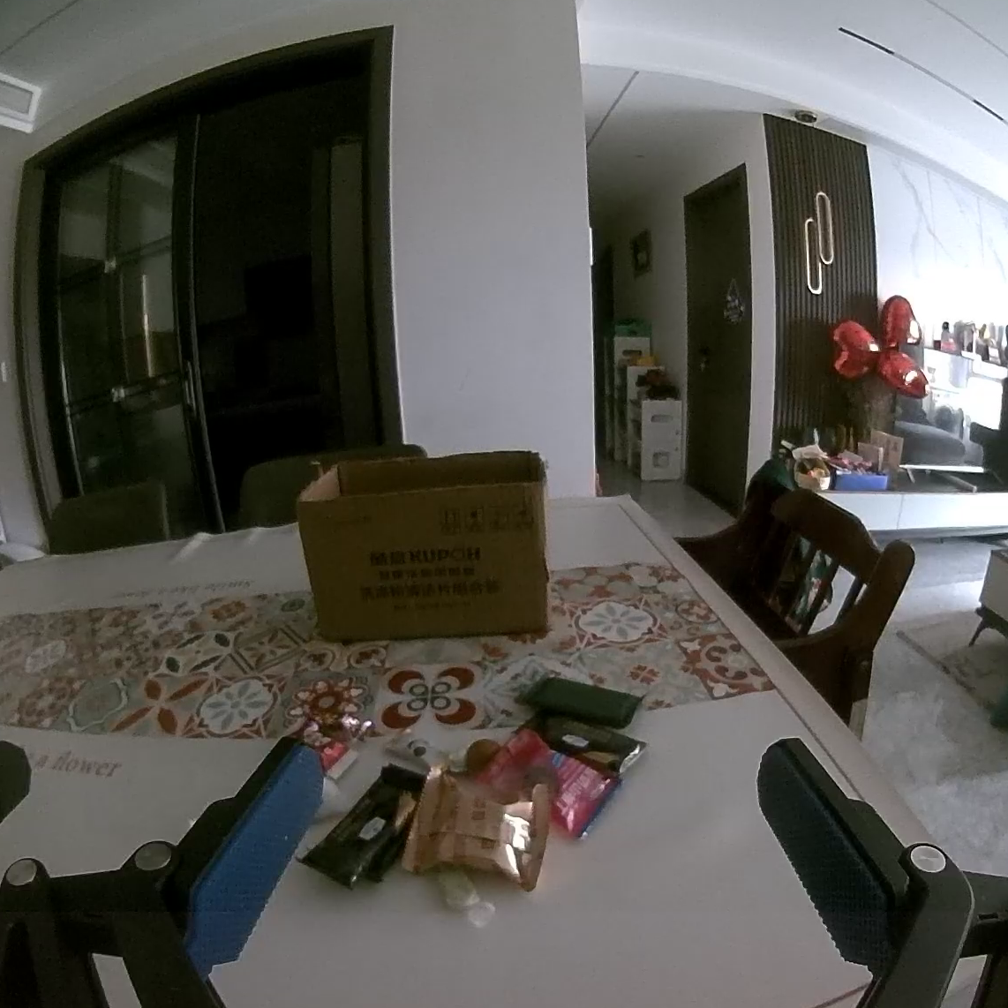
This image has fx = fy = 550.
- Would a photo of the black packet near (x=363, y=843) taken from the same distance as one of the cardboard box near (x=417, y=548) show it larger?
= no
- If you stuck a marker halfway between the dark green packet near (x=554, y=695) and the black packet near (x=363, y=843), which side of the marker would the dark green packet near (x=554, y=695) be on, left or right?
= right
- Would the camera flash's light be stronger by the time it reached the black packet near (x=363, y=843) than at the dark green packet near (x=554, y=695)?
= yes
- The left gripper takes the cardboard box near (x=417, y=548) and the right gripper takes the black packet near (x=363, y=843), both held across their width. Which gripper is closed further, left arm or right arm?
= right arm
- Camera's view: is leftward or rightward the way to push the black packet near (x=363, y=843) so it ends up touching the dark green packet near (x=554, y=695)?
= rightward
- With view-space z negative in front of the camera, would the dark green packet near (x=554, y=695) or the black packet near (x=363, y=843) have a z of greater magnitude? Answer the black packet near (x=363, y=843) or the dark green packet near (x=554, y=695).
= the dark green packet
